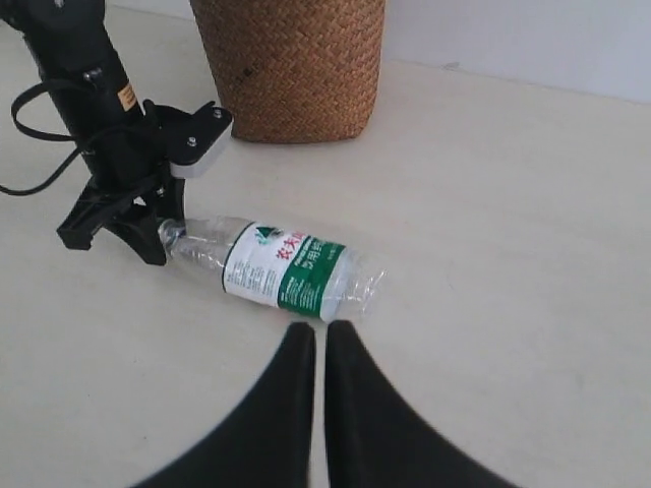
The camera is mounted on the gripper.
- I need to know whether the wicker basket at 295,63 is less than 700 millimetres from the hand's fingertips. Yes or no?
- Yes.
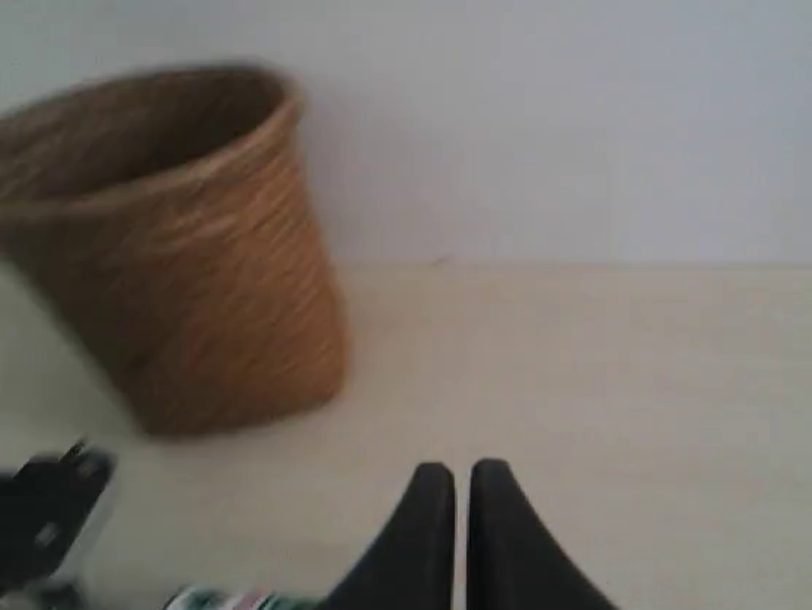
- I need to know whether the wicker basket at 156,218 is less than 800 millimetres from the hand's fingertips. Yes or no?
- Yes.
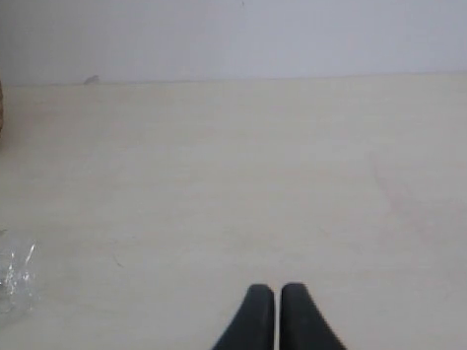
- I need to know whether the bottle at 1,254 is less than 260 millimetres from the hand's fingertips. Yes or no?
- No.
